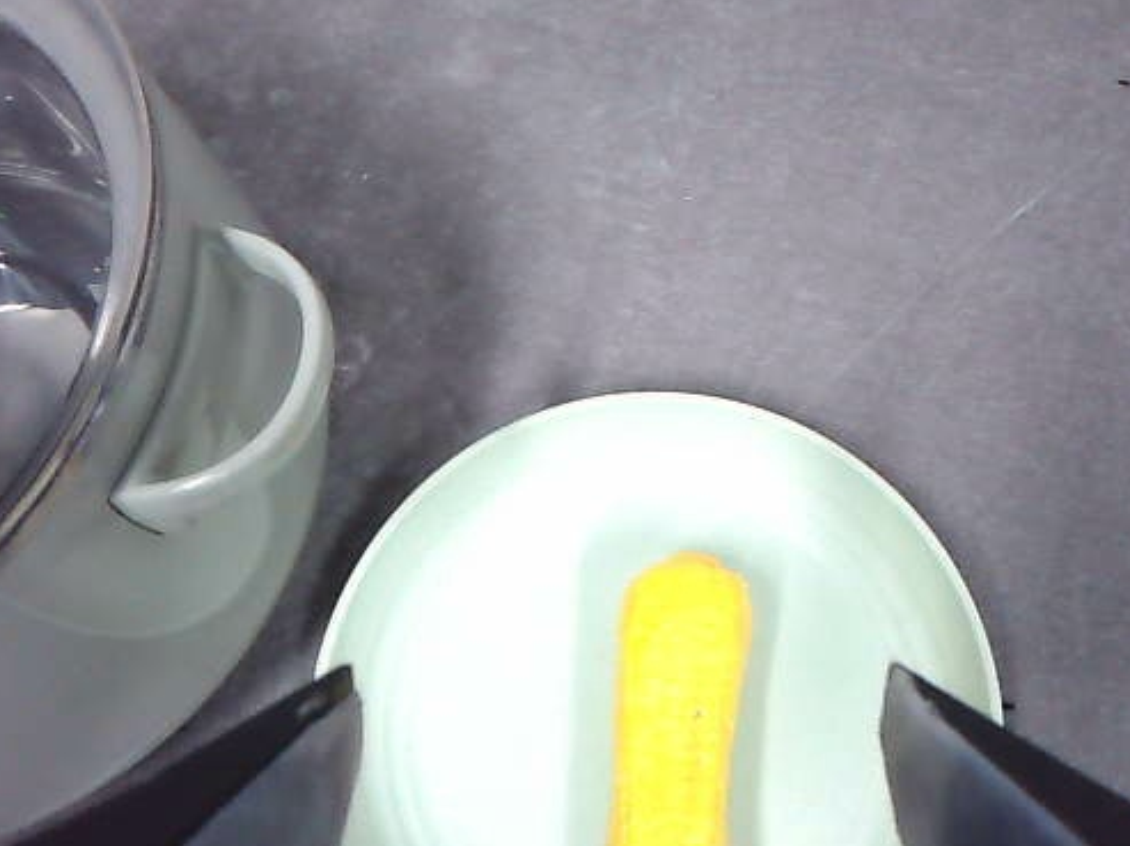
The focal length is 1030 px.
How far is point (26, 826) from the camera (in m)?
0.283
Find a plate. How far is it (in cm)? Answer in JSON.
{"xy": [471, 682], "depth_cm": 32.6}
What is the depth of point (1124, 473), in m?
0.342
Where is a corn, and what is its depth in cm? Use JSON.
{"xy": [675, 748], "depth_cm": 28.2}
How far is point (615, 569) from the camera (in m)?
0.336
